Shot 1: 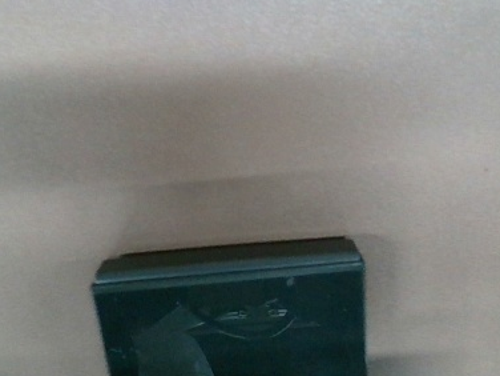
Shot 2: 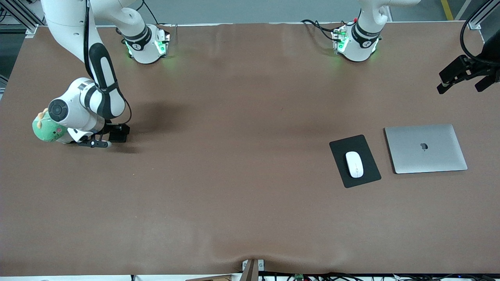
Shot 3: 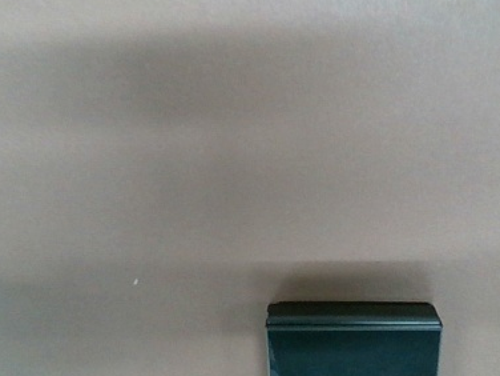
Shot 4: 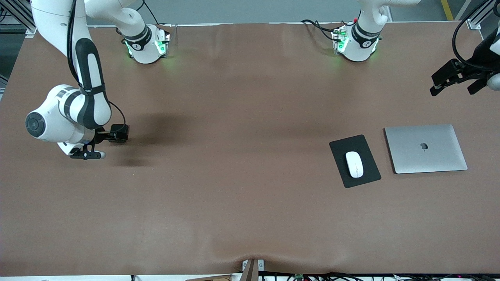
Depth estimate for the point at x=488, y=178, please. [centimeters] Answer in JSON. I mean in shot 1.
{"estimate_cm": 13.9}
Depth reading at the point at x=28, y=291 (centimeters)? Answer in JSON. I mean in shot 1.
{"estimate_cm": 14.9}
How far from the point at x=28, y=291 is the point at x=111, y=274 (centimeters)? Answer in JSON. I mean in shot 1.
{"estimate_cm": 3.1}
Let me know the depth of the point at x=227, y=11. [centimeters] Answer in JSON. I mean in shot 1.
{"estimate_cm": 12.8}
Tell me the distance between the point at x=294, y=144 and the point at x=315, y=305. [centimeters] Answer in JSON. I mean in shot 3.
{"estimate_cm": 7.1}
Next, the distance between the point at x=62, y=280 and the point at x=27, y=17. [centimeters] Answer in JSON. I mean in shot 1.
{"estimate_cm": 7.2}
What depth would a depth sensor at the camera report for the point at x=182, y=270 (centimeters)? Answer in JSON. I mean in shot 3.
{"estimate_cm": 22.5}
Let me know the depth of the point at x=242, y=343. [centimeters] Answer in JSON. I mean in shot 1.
{"estimate_cm": 13.8}
